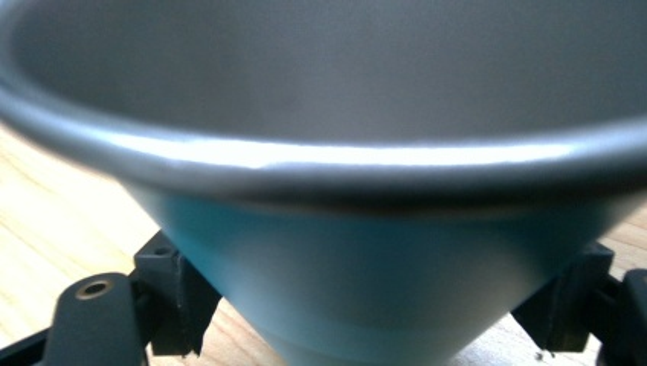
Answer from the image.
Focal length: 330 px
Of the point at 510,331 and the point at 67,197, the one farther from the camera is the point at 67,197.
Of the point at 508,348 and the point at 113,253, the one farther from the camera is the point at 113,253.
In this image, the depth of the point at 232,336 is roughly 13.4 centimeters.
The point at 83,205 is at a depth of 18.5 centimeters.
The distance separating the point at 510,331 and the point at 518,337 is roughly 0.3 centimeters.
Seen from the camera, the point at 518,337 lies at a depth of 12.8 centimeters.
